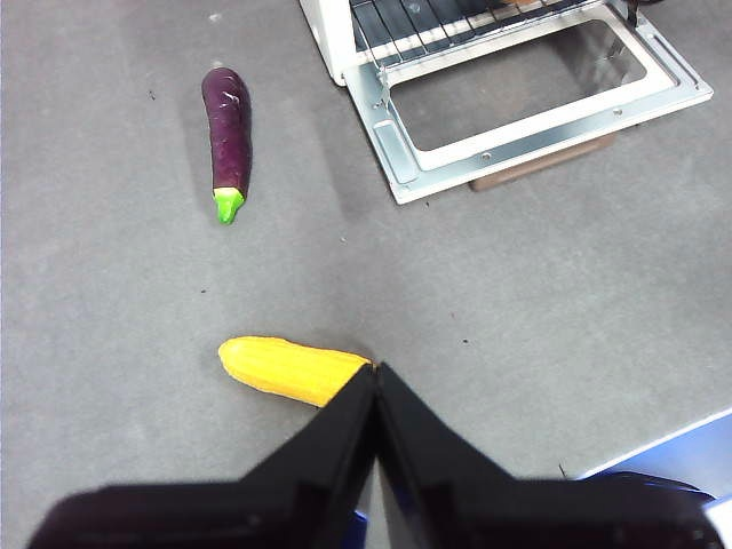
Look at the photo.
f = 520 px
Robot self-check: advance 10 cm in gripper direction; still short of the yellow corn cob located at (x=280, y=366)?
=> yep
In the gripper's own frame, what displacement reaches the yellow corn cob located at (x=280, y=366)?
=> left: 2.8 in / down: 5.2 in / forward: 9.4 in
